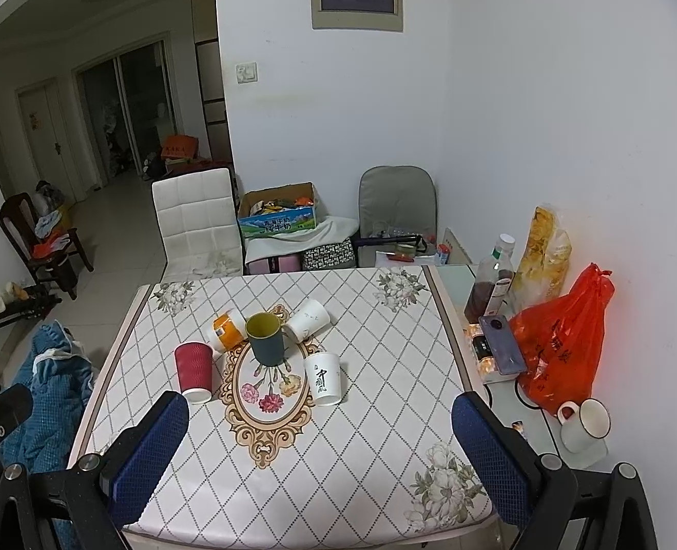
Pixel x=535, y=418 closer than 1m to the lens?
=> Yes
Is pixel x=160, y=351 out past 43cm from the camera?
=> Yes
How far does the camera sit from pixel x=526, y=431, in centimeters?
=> 54.3cm
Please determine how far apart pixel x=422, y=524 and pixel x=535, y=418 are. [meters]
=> 0.358m
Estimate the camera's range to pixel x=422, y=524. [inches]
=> 16.2in
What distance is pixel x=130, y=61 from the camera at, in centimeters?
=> 305.9cm
